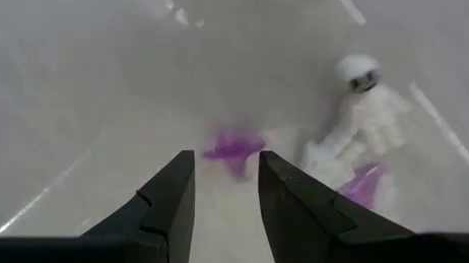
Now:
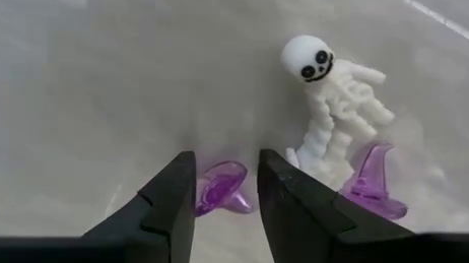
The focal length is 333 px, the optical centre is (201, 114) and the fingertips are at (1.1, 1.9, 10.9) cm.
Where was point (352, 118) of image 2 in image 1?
[372, 133]
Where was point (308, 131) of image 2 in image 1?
[330, 133]
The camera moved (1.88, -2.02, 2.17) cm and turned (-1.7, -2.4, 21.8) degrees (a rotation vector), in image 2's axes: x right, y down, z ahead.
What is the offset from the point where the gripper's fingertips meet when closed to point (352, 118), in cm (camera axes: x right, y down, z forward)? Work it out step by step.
In image 1: (372, 133)
Lens distortion: small
Without the rotation = (372, 133) rotated by (1.7, 2.4, -21.8) degrees = (383, 55)
Shift in y = 55 - 118 = -63 px
Pixels from centre = 55 - 114 = -59 px
Depth = (focal length * move down - pixels from centre * move ahead) / shift = (333 * (-2.02) - (-59) * 2.17) / (-63) = (-672.66 - (-128.03)) / (-63) = -544.63 / (-63) = 8.6 cm
Right of the camera = (x - centre x) * depth / focal length = (352 - 201) * 8.6 / 333 = 3.9 cm
Down from the camera = (y - centre y) * depth / focal length = (118 - 114) * 8.6 / 333 = 0.1 cm
From the fingertips = (right, down, depth) - fingertips = (3.9, 0.1, 8.6) - (1.1, 1.9, 10.9) = (2.8, -1.8, -2.3) cm
Would the fingertips close on that exact spot? no
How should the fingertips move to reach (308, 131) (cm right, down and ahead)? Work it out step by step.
In image 1: (330, 133)
Lens distortion: small
Without the rotation = (330, 133) rotated by (1.7, 2.4, -21.8) degrees = (342, 71)
Shift in y = 71 - 131 = -60 px
Pixels from centre = 71 - 114 = -43 px
Depth = (focal length * move down - pixels from centre * move ahead) / shift = (333 * (-2.02) - (-43) * 2.17) / (-60) = (-672.66 - (-93.31)) / (-60) = -579.35 / (-60) = 9.7 cm
Right of the camera = (x - centre x) * depth / focal length = (308 - 201) * 9.7 / 333 = 3.1 cm
Down from the camera = (y - centre y) * depth / focal length = (131 - 114) * 9.7 / 333 = 0.5 cm
From the fingertips = (right, down, depth) - fingertips = (3.1, 0.5, 9.7) - (1.1, 1.9, 10.9) = (2.0, -1.4, -1.2) cm
Would the fingertips close on that exact spot? maybe
